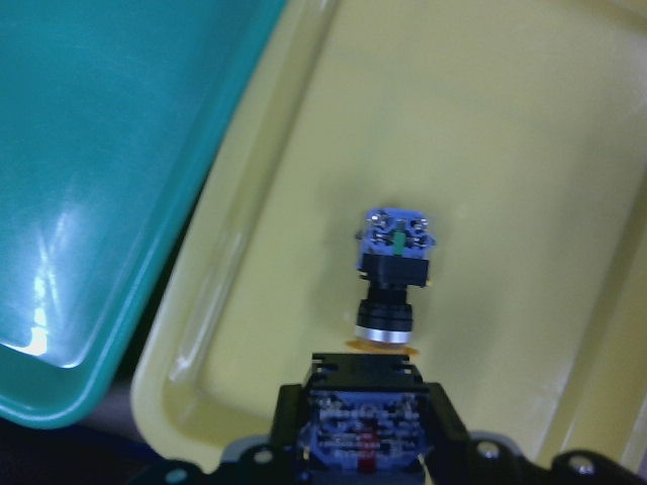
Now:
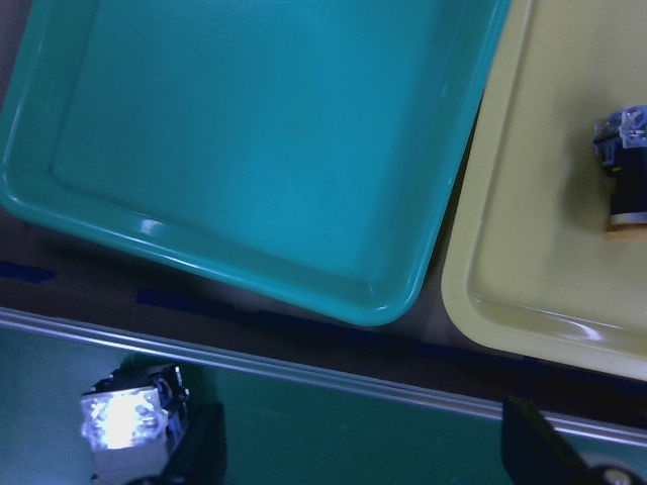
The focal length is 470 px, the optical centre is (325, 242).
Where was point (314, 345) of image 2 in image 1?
[1, 432]
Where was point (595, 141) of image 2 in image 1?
[357, 236]
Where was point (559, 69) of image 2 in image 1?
[326, 149]
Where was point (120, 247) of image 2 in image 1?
out of view
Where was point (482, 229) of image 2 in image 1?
[215, 320]
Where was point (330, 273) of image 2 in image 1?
[23, 351]
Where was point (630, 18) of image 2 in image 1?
[414, 103]
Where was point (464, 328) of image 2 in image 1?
[154, 442]
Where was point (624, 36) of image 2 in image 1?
[405, 122]
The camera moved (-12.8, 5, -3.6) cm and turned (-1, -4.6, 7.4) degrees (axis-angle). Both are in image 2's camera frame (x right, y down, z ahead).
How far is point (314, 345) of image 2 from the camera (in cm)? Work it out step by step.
Match in image 1: (1, 432)
Lens distortion: small
Without the rotation = (1, 432) rotated by (1, 4.6, -7.4) degrees = (80, 449)
Disparity in x = 80 - 314 = -234 px
Pixels from centre = 80 - 325 = -245 px
Depth = (focal length * move right - pixels from centre * move ahead) / disparity = (470 * (-12.8) - (-245) * (-3.6)) / (-234) = (-6016 - 882) / (-234) = -6898 / (-234) = 29.5 cm
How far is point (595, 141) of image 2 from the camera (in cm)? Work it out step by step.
Match in image 1: (357, 236)
Lens distortion: small
Without the rotation = (357, 236) rotated by (1, 4.6, -7.4) degrees = (394, 221)
Disparity in x = 394 - 595 = -201 px
Pixels from centre = 394 - 325 = 69 px
Depth = (focal length * move right - pixels from centre * move ahead) / disparity = (470 * (-12.8) - 69 * (-3.6)) / (-201) = (-6016 - (-248.4)) / (-201) = -5767.6 / (-201) = 28.7 cm
